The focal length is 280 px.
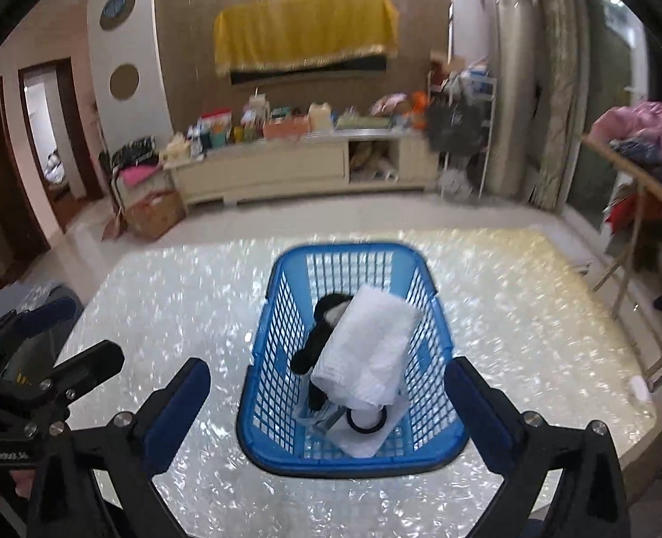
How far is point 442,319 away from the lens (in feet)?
0.79

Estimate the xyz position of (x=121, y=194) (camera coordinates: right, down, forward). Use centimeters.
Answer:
(-146.6, -54.0, 150.4)

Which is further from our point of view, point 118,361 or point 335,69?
point 335,69

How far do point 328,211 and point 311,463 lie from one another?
4.967 ft

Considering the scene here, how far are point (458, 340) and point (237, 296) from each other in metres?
0.37

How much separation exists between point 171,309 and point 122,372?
155 mm

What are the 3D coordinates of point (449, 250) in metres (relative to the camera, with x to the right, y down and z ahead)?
(0.241, -0.038, 0.535)

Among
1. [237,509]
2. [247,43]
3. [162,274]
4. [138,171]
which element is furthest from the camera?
[138,171]

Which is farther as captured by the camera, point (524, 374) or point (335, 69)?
point (335, 69)

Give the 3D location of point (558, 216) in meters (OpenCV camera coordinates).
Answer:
(1.684, -0.408, 1.533)

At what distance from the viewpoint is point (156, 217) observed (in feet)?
4.89

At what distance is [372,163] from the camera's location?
5.950ft

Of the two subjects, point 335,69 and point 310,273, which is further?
point 335,69

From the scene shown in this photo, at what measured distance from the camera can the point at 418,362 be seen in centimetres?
27.6

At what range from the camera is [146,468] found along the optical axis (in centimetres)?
4.9

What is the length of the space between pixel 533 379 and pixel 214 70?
2.20 meters

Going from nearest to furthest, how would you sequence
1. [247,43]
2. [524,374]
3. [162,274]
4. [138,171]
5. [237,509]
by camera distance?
[237,509] → [524,374] → [162,274] → [247,43] → [138,171]

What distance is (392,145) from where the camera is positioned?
66.68 inches

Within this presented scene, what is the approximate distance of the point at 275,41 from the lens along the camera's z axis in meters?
1.31

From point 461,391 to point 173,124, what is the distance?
90.91 inches

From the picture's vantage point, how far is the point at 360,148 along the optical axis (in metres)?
1.74

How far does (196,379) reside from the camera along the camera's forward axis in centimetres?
9.1

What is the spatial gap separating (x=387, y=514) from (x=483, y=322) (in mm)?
311
